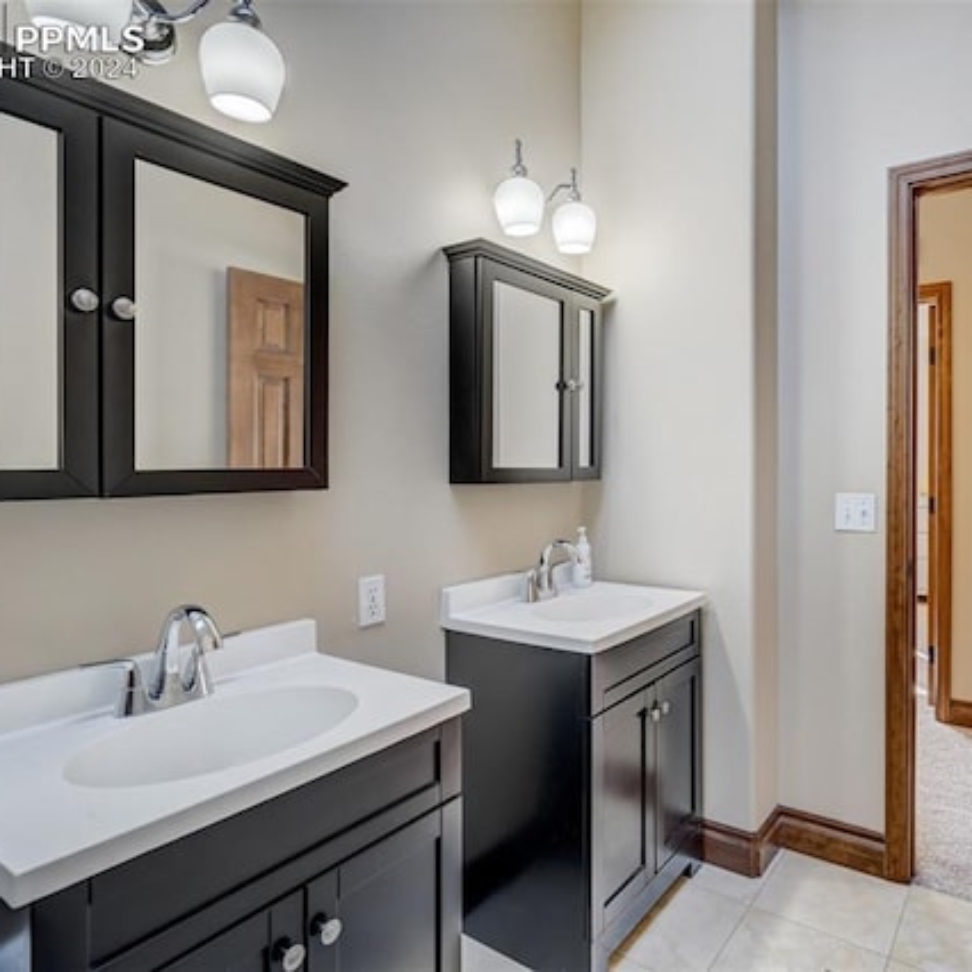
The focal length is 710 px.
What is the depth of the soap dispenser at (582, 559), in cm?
239.5
